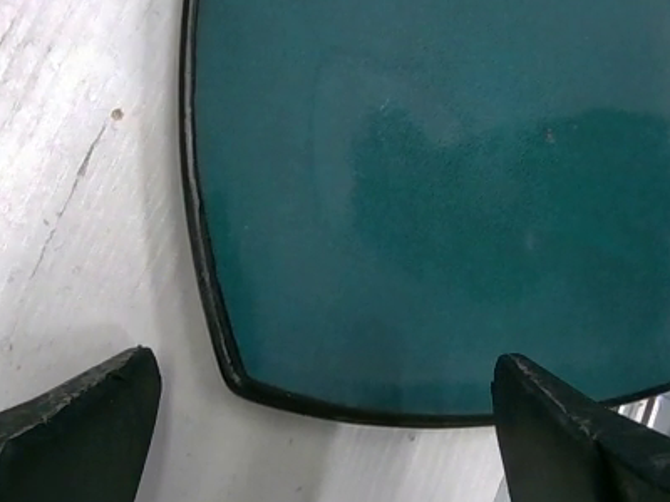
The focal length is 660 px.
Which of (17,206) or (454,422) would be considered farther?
(454,422)

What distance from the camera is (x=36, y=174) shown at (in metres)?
0.150

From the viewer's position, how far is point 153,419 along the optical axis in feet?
0.482

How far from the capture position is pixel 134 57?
160 mm

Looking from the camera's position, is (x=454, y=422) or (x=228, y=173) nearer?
(x=228, y=173)

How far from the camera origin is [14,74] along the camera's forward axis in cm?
14.8

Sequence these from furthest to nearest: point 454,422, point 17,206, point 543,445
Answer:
1. point 454,422
2. point 17,206
3. point 543,445

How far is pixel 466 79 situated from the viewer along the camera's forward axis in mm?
189

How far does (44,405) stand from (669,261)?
20.2cm

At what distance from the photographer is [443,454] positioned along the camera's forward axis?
20.1 centimetres

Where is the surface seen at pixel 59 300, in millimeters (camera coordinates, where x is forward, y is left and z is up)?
(151, 63, -11)

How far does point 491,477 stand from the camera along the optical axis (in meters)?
0.210

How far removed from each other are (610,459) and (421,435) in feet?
0.391

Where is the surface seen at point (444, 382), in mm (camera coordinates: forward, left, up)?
(178, -30, -36)

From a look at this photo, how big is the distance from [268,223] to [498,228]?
73 mm

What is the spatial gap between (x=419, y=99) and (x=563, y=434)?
0.109 meters

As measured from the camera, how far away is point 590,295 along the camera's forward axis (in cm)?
20.9

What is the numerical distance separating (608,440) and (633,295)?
143 mm

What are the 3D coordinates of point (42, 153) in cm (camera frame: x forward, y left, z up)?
(15.0, 6.6, 2.2)

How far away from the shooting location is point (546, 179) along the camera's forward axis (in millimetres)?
202

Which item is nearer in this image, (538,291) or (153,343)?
(153,343)

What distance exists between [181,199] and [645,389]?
163 mm

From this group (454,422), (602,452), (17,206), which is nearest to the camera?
(602,452)
